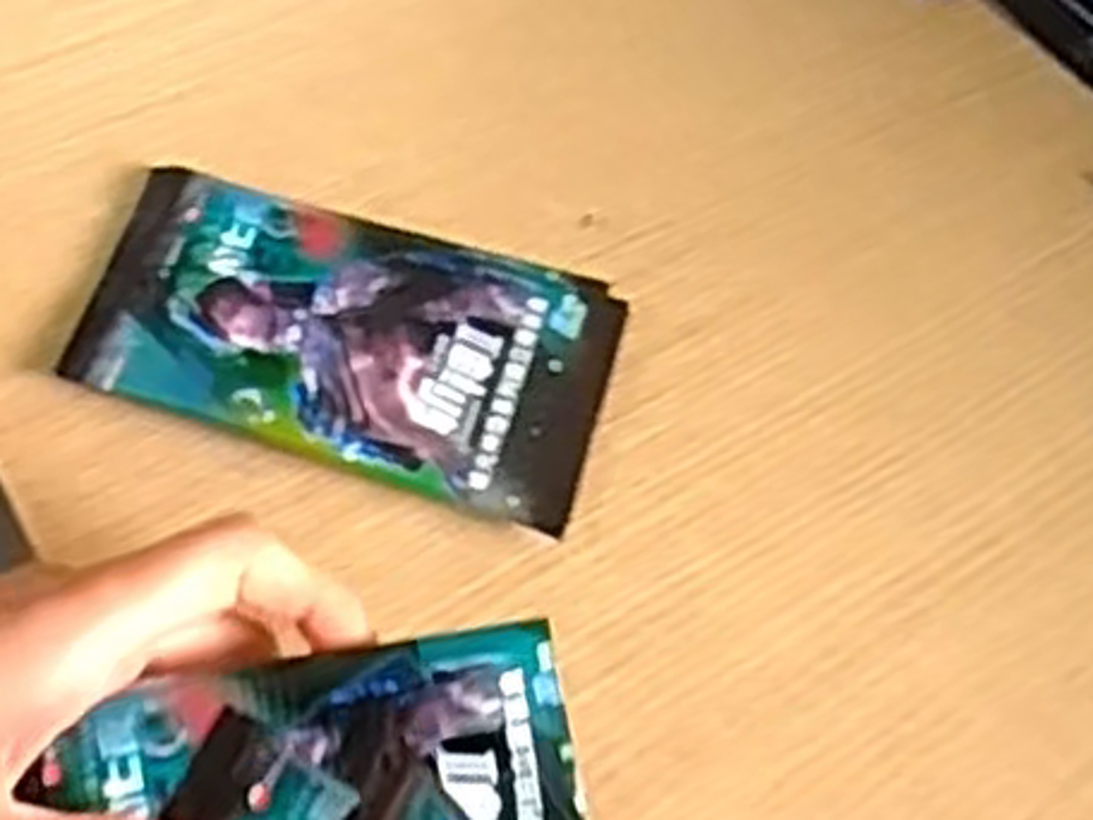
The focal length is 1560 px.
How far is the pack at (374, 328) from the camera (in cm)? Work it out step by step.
Opposite edges: (100, 273), (602, 416)
True size: about 14.2 cm
Size in pixels = sqrt((602 - 100)^2 + (416 - 273)^2) = 522 px
Depth = focal length * true size / size in pixels = 1560 * 14.2 / 522 = 42.4 cm
